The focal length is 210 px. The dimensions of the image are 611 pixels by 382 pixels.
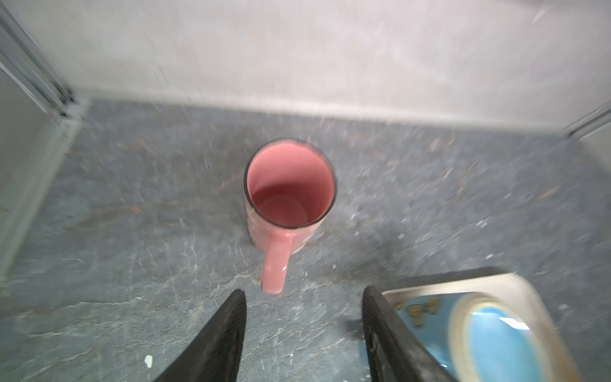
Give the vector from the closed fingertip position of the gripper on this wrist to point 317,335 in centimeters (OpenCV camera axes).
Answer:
(1.4, 11.5, 15.1)

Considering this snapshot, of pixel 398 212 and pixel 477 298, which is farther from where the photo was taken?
pixel 398 212

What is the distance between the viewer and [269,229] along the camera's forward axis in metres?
0.182

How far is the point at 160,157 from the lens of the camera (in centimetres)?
30.9

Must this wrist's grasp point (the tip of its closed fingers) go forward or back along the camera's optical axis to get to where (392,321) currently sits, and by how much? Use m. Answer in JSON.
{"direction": "back", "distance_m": 0.024}

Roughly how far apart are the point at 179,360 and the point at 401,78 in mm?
469

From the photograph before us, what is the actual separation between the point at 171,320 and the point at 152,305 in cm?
2.6

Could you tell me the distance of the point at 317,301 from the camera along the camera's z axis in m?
0.263

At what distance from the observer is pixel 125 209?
267 millimetres

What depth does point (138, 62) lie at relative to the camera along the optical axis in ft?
1.086

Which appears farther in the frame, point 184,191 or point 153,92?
point 153,92

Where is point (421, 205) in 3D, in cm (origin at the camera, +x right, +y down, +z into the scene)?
(19.8, 3.9, 36.5)

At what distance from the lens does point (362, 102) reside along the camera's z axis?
0.445m

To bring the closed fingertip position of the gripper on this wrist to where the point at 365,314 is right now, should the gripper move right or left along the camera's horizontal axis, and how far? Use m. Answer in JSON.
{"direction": "right", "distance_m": 0.027}

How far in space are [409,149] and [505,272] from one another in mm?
238

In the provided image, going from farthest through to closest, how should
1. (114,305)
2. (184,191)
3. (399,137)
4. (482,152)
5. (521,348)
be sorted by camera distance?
(482,152), (399,137), (184,191), (114,305), (521,348)

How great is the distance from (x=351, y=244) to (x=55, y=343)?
0.323 m

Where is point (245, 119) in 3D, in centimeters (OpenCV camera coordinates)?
(-10.5, -10.1, 37.4)

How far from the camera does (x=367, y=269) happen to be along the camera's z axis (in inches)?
11.55

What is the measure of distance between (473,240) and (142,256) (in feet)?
1.569

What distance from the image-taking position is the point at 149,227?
0.263 metres

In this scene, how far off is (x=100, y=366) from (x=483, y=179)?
0.615 m

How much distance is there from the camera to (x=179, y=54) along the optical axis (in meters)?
0.328

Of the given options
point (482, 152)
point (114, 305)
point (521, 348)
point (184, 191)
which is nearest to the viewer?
point (521, 348)

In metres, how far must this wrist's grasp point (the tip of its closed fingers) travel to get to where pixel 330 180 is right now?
0.129

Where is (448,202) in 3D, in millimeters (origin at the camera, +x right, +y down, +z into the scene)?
(254, 37, 380)

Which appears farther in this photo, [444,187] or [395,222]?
[444,187]
